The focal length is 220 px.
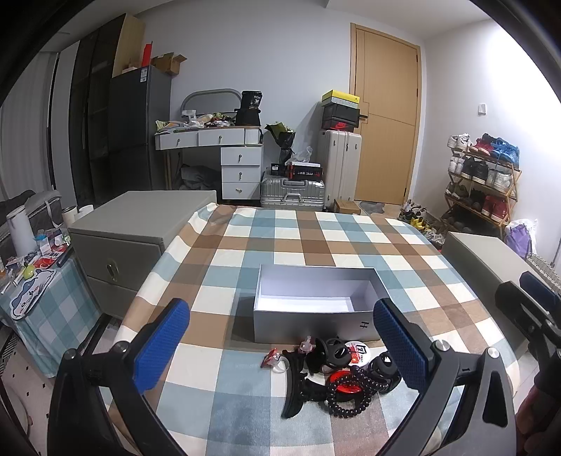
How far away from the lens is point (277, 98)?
1.782 metres

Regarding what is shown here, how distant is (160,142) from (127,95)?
2.044 ft

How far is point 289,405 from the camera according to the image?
0.585ft

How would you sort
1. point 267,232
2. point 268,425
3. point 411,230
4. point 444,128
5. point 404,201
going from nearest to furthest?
point 268,425
point 267,232
point 411,230
point 444,128
point 404,201

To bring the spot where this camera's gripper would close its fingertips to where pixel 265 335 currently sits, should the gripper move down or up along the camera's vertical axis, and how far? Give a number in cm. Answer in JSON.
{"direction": "down", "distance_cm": 8.5}

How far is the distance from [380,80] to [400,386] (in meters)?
2.556

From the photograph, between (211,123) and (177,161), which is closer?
(211,123)

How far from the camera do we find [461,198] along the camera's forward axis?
1.212 metres

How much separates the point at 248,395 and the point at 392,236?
55.4cm

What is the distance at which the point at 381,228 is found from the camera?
614mm

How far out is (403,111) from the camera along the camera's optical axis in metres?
1.808

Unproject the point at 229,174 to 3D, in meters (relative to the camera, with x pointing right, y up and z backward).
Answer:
(-0.434, 0.546, -1.704)

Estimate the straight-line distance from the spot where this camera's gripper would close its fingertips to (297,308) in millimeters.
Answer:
201

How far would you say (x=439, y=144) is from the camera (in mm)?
1666

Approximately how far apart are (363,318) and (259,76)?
7.310 ft

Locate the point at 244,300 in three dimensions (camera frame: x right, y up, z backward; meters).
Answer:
(-0.058, -0.095, -0.331)

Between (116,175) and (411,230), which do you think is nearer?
(411,230)

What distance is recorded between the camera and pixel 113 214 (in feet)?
1.629

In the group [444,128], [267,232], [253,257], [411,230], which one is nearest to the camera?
[253,257]

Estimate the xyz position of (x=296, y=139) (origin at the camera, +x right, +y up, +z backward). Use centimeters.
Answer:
(15.4, 100.1, -199.8)

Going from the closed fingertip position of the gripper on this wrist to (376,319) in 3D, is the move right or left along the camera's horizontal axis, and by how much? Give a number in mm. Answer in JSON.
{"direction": "right", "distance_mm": 50}

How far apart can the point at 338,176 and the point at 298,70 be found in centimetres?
117.7

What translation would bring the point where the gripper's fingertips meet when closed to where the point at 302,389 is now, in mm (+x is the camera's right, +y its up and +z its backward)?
(24, -129, -64)

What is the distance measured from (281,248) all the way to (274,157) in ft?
5.673

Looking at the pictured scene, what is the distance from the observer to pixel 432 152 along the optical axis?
180.1cm

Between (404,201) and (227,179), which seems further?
(404,201)

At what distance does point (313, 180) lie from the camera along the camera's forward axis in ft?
5.024
